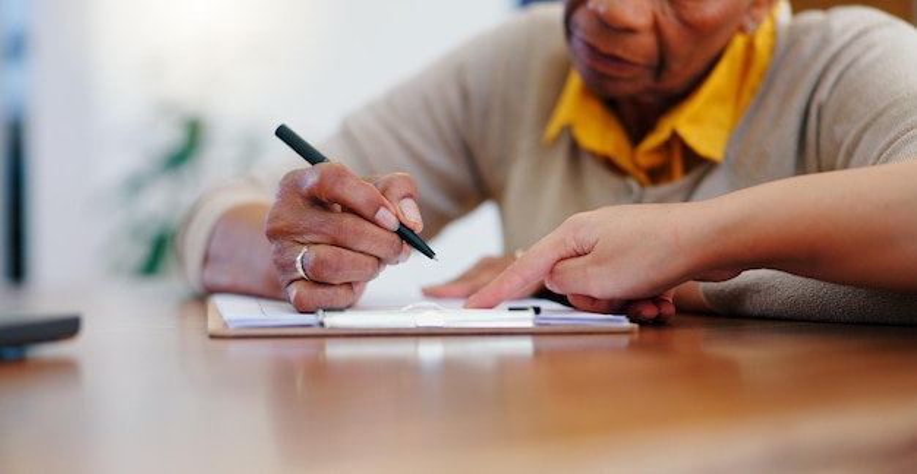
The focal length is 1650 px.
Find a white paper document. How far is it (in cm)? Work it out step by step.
Pixel: (407, 315)
Edges: (217, 309), (627, 321)
Size in the image = sqrt((627 - 217)^2 + (321 - 309)^2) = 410 px
Actual size ≈ 21.9 cm
Distance = focal length * actual size / size in the image = 1650 * 21.9 / 410 = 88.1 cm
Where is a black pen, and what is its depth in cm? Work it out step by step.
Pixel: (321, 158)
Edges: (277, 128), (435, 258)
Size in the image = sqrt((435 - 277)^2 + (258 - 128)^2) = 205 px
Actual size ≈ 12.5 cm
Distance = focal length * actual size / size in the image = 1650 * 12.5 / 205 = 100.6 cm
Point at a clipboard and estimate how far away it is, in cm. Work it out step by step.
Pixel: (488, 326)
Edges: (207, 321), (635, 326)
Size in the image = sqrt((635 - 207)^2 + (326 - 321)^2) = 428 px
Actual size ≈ 22.5 cm
Distance = focal length * actual size / size in the image = 1650 * 22.5 / 428 = 86.7 cm
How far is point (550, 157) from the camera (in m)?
1.38
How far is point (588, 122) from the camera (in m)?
1.31
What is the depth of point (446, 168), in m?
1.47
